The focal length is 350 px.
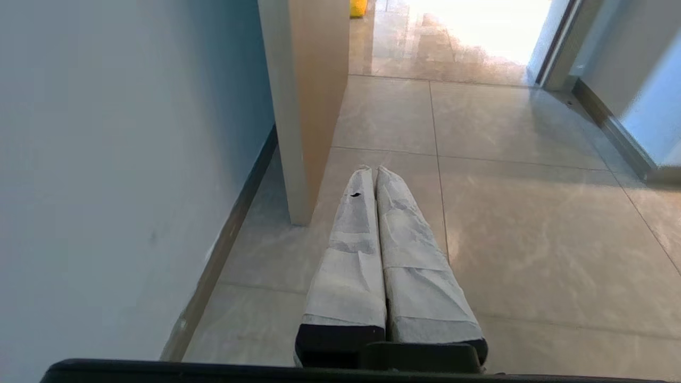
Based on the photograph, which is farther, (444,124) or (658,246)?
(444,124)

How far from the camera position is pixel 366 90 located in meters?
1.629

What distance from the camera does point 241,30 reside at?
36.10 inches

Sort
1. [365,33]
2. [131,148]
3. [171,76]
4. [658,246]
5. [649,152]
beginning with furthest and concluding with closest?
[365,33] > [649,152] > [658,246] > [171,76] > [131,148]

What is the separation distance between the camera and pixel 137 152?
0.563 metres

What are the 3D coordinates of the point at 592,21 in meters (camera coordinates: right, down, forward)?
(1.067, -0.744, 1.442)

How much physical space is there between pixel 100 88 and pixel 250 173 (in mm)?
626

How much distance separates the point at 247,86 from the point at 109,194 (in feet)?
1.928

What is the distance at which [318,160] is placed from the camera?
41.87 inches

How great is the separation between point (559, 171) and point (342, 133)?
2.637 ft

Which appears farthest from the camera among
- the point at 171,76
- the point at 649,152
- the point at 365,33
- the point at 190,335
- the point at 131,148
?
the point at 365,33

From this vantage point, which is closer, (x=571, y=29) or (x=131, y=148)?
(x=131, y=148)

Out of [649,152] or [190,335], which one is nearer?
[190,335]

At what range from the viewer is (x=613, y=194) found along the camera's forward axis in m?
1.135

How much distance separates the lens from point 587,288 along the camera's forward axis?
34.82 inches

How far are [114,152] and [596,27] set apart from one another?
1.843 m

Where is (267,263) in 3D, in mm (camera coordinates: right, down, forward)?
(-194, 179, 929)

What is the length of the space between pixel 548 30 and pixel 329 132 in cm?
122.9

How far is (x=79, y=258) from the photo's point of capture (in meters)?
0.467

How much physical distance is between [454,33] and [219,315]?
7.142ft

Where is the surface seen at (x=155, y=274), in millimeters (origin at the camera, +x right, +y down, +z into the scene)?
(-348, 147, 650)

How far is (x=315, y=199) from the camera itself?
106.7 centimetres

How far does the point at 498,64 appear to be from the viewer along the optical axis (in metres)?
1.861
